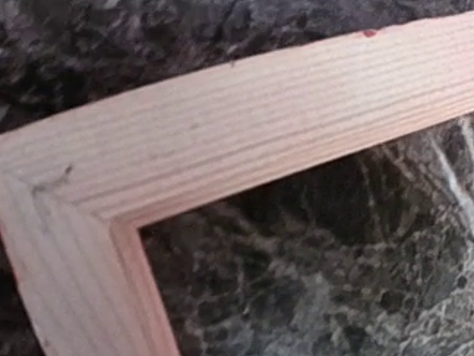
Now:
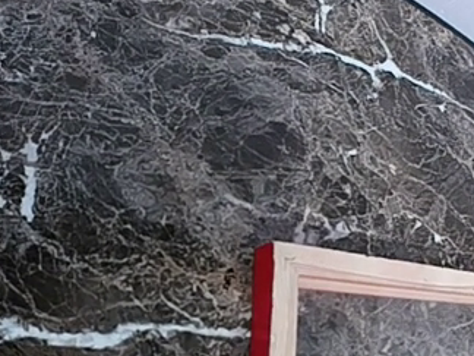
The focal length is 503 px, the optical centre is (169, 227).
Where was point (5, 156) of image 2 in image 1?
out of view
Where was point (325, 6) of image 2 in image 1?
out of view
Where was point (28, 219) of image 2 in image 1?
out of view
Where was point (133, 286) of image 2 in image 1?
out of view
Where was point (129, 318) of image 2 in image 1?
out of view
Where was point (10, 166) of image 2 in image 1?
out of view
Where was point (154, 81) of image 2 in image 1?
out of view
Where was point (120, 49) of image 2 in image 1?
out of view
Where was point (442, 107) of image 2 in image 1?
out of view
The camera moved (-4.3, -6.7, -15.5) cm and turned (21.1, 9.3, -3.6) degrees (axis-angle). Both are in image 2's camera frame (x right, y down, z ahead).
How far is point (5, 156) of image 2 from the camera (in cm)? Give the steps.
Same point in image 1: out of view, so can't triangulate
Depth ≈ 22.7 cm
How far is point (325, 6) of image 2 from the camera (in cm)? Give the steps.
Same point in image 1: out of view, so can't triangulate
Depth ≈ 32.7 cm
